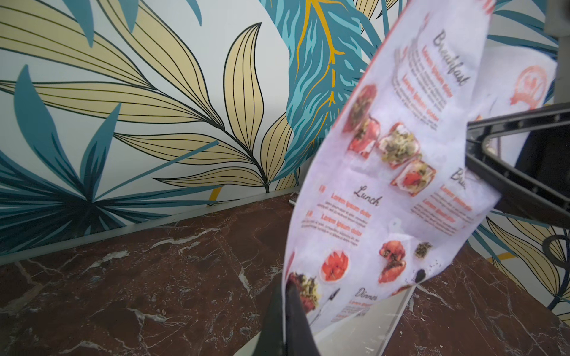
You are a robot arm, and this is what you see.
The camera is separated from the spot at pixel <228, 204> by 49.1 centimetres.
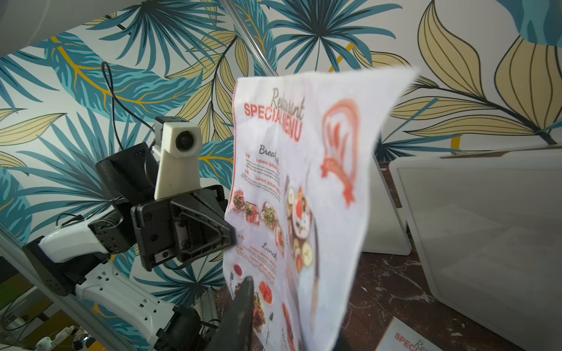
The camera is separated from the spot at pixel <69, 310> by 58.9 centimetres.
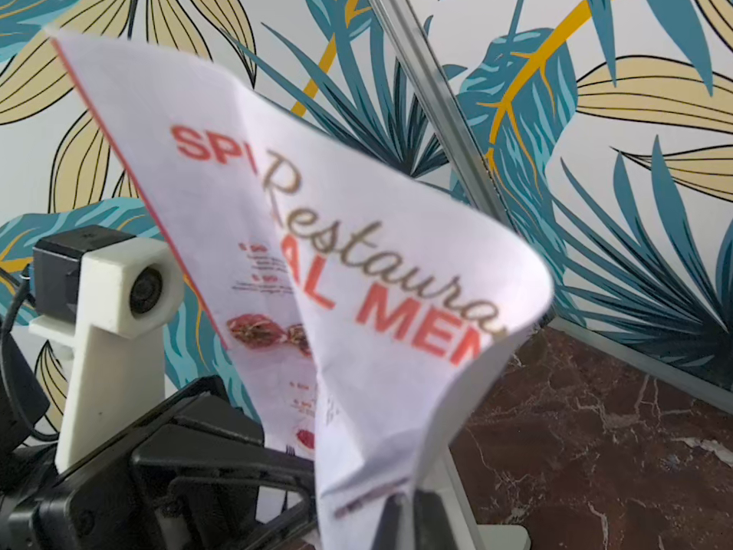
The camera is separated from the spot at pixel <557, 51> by 44.3 centimetres.
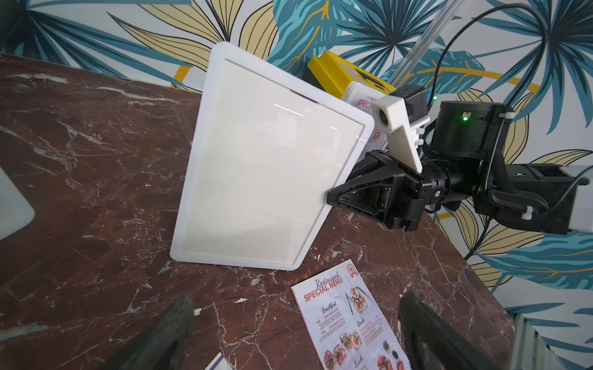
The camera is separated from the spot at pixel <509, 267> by 57.6 centimetres.
